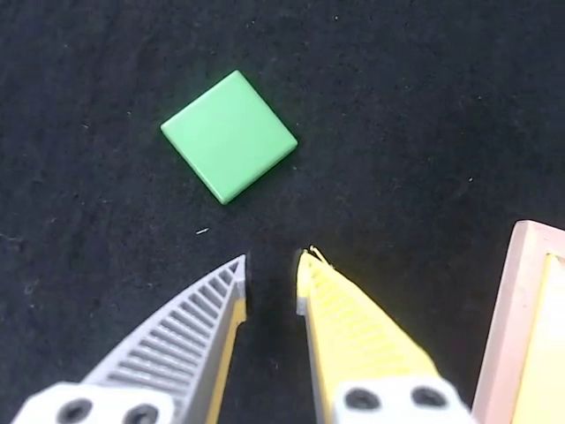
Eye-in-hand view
Q1. Range to the spot at pixel column 117, row 57? Tell me briefly.
A1. Around 149 mm.

Q2. Tell me how far into the scene the spot at pixel column 237, row 147 sits, measured from the camera. Tell me briefly.
A2. Approximately 142 mm.

Q3. Estimate the distance that separates the spot at pixel column 117, row 57 and the spot at pixel column 425, row 371. Tell me briefly.
A3. ~142 mm

Q4. I want to know how far the spot at pixel column 140, row 276 is from the spot at pixel column 396, row 68. Tell me briefly.
A4. Just about 124 mm.

Q5. Which is nearer to the camera, would you say: the spot at pixel column 425, row 371 or the spot at pixel column 140, row 276? Tell me briefly.
A5. The spot at pixel column 425, row 371, I think.

Q6. Give the depth of the spot at pixel column 396, row 68 relative to the camera. Answer in a sentence.
A6. I'd say 157 mm.

